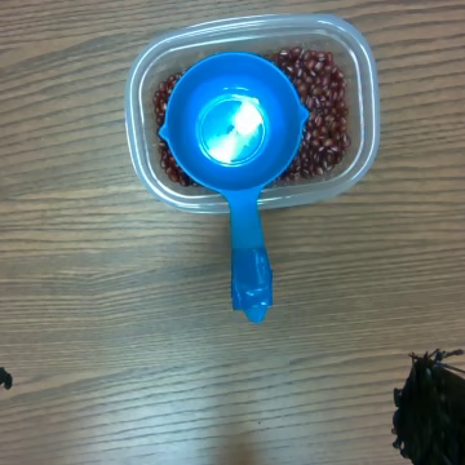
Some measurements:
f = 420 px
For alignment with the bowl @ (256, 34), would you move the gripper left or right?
right

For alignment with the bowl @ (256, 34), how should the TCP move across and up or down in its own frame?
right by 3.2 centimetres; up by 7.5 centimetres

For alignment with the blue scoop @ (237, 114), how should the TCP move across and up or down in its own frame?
right by 2.3 centimetres; up by 2.2 centimetres

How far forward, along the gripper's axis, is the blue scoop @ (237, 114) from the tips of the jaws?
23.5 centimetres

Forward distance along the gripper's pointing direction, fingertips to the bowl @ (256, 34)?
21.9 centimetres

